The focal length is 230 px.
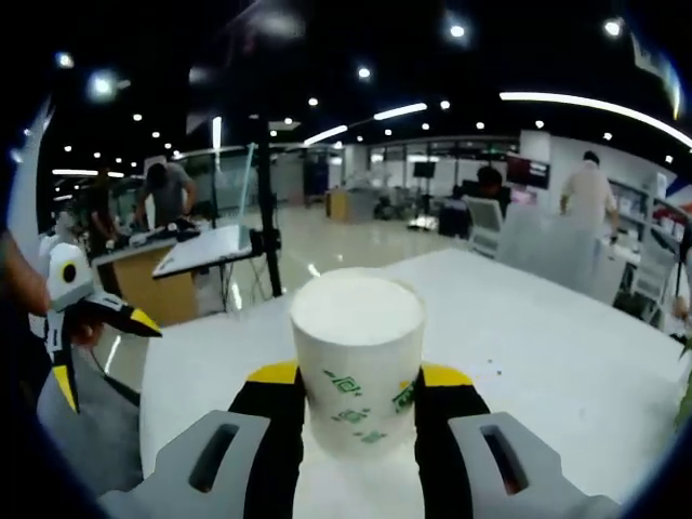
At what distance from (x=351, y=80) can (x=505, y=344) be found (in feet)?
13.417

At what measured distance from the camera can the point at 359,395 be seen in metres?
0.075

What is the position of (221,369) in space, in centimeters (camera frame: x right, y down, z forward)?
(-24.9, 19.5, 33.5)

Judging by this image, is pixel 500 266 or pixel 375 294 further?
pixel 500 266

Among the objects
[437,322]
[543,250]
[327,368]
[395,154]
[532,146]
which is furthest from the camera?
[395,154]

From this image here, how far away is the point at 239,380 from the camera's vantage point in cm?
31.9

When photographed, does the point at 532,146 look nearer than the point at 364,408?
No

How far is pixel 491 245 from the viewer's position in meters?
1.830

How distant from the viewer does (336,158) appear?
5566 mm

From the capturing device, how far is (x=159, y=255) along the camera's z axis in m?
1.287

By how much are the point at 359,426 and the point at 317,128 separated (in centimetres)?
653.3

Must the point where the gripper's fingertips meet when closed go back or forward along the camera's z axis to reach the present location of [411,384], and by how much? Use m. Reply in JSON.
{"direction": "back", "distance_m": 0.044}

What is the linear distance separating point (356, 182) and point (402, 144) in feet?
5.373

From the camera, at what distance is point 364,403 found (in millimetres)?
76

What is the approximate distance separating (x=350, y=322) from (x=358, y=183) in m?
5.940

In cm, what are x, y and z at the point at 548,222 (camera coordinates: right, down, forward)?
(77.6, -16.6, 67.5)

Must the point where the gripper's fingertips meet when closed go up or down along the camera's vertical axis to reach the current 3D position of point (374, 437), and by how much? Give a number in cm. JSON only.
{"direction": "down", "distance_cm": 2.4}

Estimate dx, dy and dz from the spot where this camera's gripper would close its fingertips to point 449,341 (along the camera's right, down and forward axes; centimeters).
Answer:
(17.9, 10.5, 29.8)

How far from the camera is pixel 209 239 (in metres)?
0.610

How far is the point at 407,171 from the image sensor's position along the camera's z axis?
556.3 centimetres

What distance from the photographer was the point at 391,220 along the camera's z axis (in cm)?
594.5

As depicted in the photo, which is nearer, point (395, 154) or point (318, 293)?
point (318, 293)

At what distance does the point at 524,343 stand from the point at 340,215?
17.488 ft

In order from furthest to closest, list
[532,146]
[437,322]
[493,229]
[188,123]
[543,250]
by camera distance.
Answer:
1. [532,146]
2. [493,229]
3. [543,250]
4. [188,123]
5. [437,322]

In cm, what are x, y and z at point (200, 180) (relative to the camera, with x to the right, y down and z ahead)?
(-454.7, -242.4, 522.2)

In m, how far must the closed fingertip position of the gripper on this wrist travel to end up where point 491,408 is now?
0.290

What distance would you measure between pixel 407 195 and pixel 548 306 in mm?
5494
